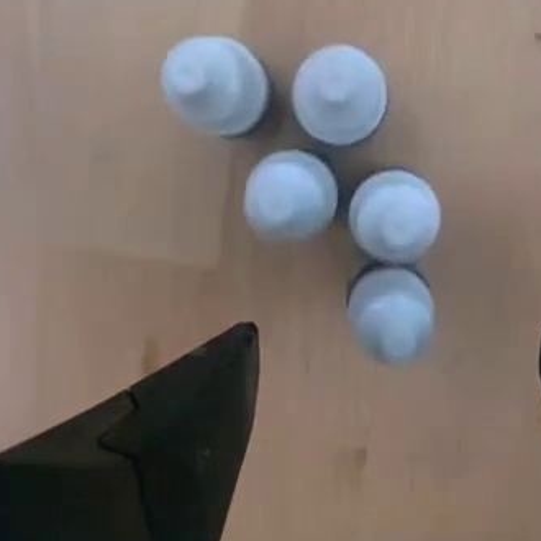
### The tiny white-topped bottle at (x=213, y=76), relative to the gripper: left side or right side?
left

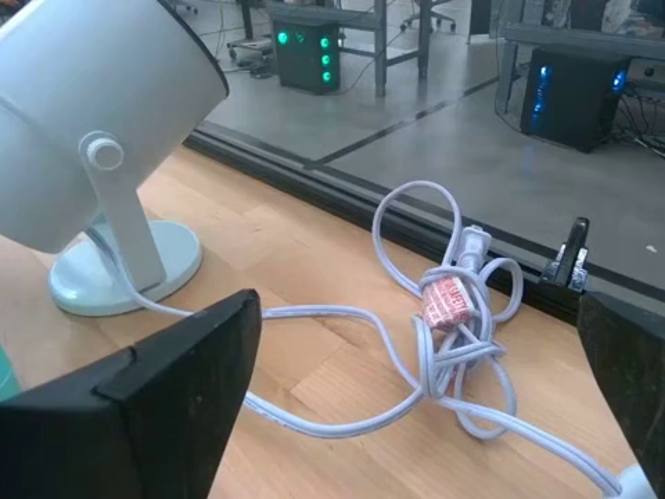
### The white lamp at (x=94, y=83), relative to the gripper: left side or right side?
left

